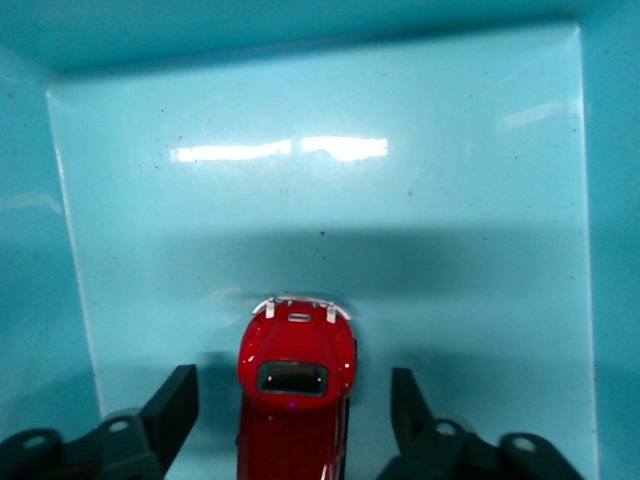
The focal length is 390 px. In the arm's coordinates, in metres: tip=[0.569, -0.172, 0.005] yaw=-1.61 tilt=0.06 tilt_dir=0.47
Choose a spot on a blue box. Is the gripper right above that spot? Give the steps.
Blue box: pixel (421, 164)
Where the gripper would land: (297, 382)
Gap right in the image ~ 0.052 m
Gap up in the image ~ 0.091 m
Image right, in the arm's axes = (cos(yaw), sin(yaw)) = (cos(-1.61), sin(-1.61)) = (-0.039, -0.999)
Image up, in the arm's axes = (-sin(yaw), cos(yaw)) = (0.999, -0.039)
Move = gap right * image right + gap up * image up = 0.052 * (-0.039, -0.999) + 0.091 * (0.999, -0.039) = (0.089, -0.055) m
New position = tip + move = (0.569, -0.172) + (0.089, -0.055) = (0.658, -0.227) m
Length of the move = sqrt(0.089**2 + (-0.055)**2) = 0.105 m
Lined up (within 0.02 m)? 0.105 >= 0.02, so no
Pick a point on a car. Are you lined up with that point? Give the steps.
Car: pixel (298, 347)
Where the gripper would land: (297, 382)
Gap right in the image ~ 0.002 m
Gap up in the image ~ 0.023 m
Image right, in the arm's axes = (cos(yaw), sin(yaw)) = (cos(-1.61), sin(-1.61)) = (-0.039, -0.999)
Image up, in the arm's axes = (-sin(yaw), cos(yaw)) = (0.999, -0.039)
Move = gap right * image right + gap up * image up = 0.002 * (-0.039, -0.999) + 0.023 * (0.999, -0.039) = (0.023, -0.003) m
New position = tip + move = (0.569, -0.172) + (0.023, -0.003) = (0.592, -0.175) m
Length of the move = sqrt(0.023**2 + (-0.003)**2) = 0.023 m
Lined up (within 0.02 m)? 0.023 >= 0.02, so no
